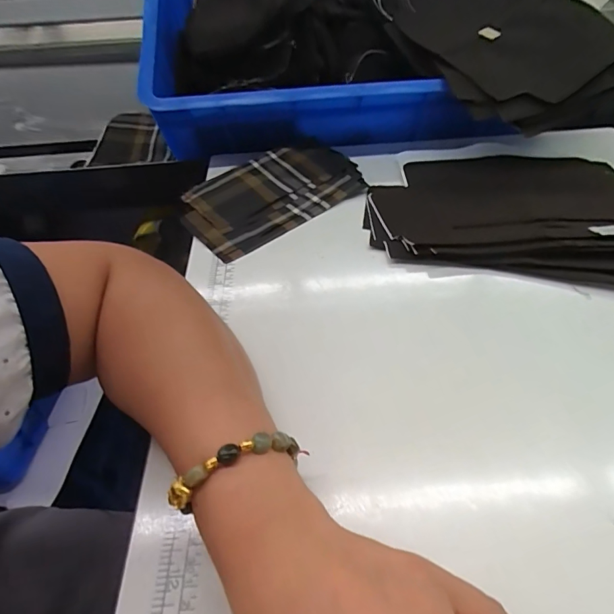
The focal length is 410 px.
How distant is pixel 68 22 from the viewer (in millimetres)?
840

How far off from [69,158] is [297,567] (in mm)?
760

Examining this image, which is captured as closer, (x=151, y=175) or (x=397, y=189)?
(x=397, y=189)

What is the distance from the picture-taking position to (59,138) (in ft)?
2.301

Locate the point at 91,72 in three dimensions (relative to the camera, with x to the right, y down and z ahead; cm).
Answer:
(-41.6, -45.3, 79.0)

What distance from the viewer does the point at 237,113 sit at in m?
0.501

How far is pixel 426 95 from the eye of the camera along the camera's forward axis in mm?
499

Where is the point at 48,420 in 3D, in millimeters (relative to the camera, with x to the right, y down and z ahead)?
(-419, 184, 663)

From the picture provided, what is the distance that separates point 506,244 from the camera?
0.384 m

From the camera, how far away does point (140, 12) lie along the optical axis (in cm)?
80.3

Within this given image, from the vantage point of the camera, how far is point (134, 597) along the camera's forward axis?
0.725 ft

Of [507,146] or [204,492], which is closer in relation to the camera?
[204,492]

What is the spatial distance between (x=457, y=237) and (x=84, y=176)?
0.492 m

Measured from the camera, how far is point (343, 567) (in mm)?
179

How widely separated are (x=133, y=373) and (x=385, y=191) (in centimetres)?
34.6

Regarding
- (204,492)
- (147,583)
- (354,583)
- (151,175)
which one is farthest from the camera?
(151,175)

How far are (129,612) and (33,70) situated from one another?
953 mm

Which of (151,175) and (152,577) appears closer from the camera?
(152,577)

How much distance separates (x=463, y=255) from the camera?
38.0cm

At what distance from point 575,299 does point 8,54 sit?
106.5cm

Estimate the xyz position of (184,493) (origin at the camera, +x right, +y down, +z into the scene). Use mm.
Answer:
(-61, 92, 202)

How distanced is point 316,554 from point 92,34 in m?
1.031

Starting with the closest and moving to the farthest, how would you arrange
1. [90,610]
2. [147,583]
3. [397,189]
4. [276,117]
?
1. [147,583]
2. [90,610]
3. [397,189]
4. [276,117]
